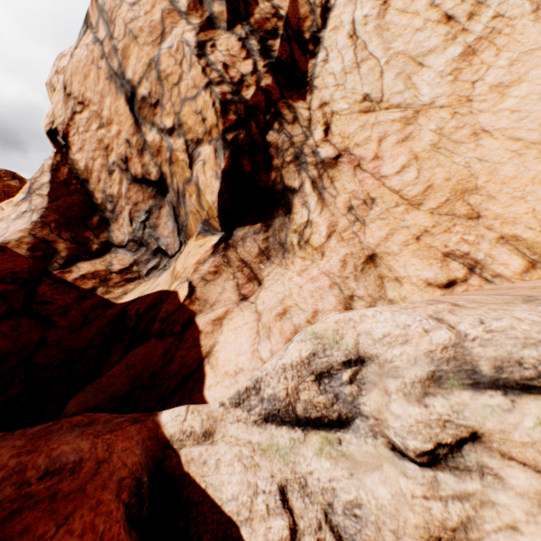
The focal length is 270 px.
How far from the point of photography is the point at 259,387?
16.2 ft

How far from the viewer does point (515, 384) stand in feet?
10.0

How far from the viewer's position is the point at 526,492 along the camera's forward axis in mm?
2806

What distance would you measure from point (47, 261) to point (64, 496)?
40.1 ft

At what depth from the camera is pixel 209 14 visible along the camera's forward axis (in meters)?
11.9

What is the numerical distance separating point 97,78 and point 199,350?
15.6m

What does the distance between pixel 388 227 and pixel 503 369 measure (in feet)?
20.0

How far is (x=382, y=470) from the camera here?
3768 millimetres

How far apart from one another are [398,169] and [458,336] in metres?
7.55

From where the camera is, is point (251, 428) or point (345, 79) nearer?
point (251, 428)

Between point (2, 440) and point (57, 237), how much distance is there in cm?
1252

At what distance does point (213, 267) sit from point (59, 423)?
6.12 m

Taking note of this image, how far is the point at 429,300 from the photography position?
4.79 m

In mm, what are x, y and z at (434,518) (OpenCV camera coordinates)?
(1921, 2894, 3182)

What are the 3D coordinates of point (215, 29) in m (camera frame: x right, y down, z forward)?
(-2.39, -10.44, 11.80)

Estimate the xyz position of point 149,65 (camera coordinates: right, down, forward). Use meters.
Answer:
(-5.40, -9.18, 12.19)

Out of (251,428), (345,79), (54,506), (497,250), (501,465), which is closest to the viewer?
(54,506)

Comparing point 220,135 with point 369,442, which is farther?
point 220,135

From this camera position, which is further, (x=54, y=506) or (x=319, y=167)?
(x=319, y=167)

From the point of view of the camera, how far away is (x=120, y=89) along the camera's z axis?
43.7 ft

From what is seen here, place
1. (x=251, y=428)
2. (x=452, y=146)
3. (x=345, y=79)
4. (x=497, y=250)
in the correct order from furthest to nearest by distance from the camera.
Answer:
1. (x=345, y=79)
2. (x=452, y=146)
3. (x=497, y=250)
4. (x=251, y=428)

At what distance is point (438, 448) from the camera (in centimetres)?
335

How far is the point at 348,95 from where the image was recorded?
448 inches
